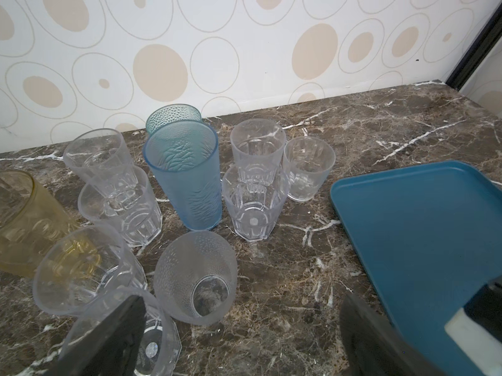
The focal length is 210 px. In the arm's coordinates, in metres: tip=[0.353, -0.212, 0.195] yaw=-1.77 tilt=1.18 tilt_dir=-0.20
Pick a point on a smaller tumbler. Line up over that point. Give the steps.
Smaller tumbler: at (304, 176)
Going straight down, the gripper lands at: (241, 350)
Gap right in the image ≈ 0.090 m
Gap up in the image ≈ 0.180 m
Image right, in the arm's axes = (cos(yaw), sin(yaw)) = (cos(-1.77), sin(-1.77)) = (-0.198, -0.980)
Image up, in the arm's axes = (-sin(yaw), cos(yaw)) = (0.980, -0.198)
Move = gap right × image right + gap up × image up = 0.090 × (-0.198, -0.980) + 0.180 × (0.980, -0.198) = (0.159, -0.124) m
Goal = tip + move = (0.353, -0.212) + (0.159, -0.124) = (0.512, -0.336) m
Distance to move = √(0.159² + (-0.124)²) = 0.202 m
Lined up to begin with (within 0.02 m)? 0.202 ≥ 0.02, so no
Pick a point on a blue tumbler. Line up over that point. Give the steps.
Blue tumbler: at (181, 148)
Going straight down, the gripper lands at: (241, 350)
Gap right in the image ≈ -0.081 m
Gap up in the image ≈ 0.202 m
Image right, in the arm's axes = (cos(yaw), sin(yaw)) = (cos(-1.77), sin(-1.77)) = (-0.198, -0.980)
Image up, in the arm's axes = (-sin(yaw), cos(yaw)) = (0.980, -0.198)
Move = gap right × image right + gap up × image up = -0.081 × (-0.198, -0.980) + 0.202 × (0.980, -0.198) = (0.214, 0.039) m
Goal = tip + move = (0.353, -0.212) + (0.214, 0.039) = (0.567, -0.173) m
Distance to move = √(0.214² + 0.039²) = 0.218 m
Lined up to begin with (within 0.02 m)? 0.218 ≥ 0.02, so no
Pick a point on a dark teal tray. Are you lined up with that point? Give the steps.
Dark teal tray: at (438, 231)
Going straight down, the gripper lands at: (241, 350)
Gap right in the image ≈ 0.288 m
Gap up in the image ≈ 0.129 m
Image right, in the arm's axes = (cos(yaw), sin(yaw)) = (cos(-1.77), sin(-1.77)) = (-0.198, -0.980)
Image up, in the arm's axes = (-sin(yaw), cos(yaw)) = (0.980, -0.198)
Move = gap right × image right + gap up × image up = 0.288 × (-0.198, -0.980) + 0.129 × (0.980, -0.198) = (0.069, -0.308) m
Goal = tip + move = (0.353, -0.212) + (0.069, -0.308) = (0.422, -0.520) m
Distance to move = √(0.069² + (-0.308)²) = 0.316 m
Lined up (within 0.02 m)? 0.316 ≥ 0.02, so no
